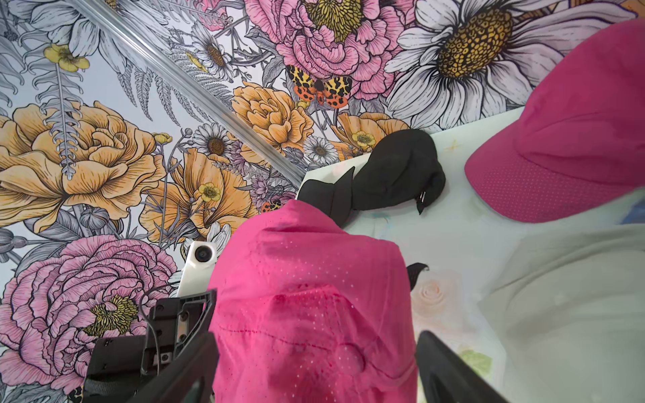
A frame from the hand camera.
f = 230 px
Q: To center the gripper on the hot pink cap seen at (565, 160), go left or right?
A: right
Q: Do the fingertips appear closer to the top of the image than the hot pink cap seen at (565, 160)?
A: no
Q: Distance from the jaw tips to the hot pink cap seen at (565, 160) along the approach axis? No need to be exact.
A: 207 millimeters
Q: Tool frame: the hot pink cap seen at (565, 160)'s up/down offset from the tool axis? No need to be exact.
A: 18 millimeters up
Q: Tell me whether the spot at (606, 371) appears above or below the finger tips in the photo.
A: below
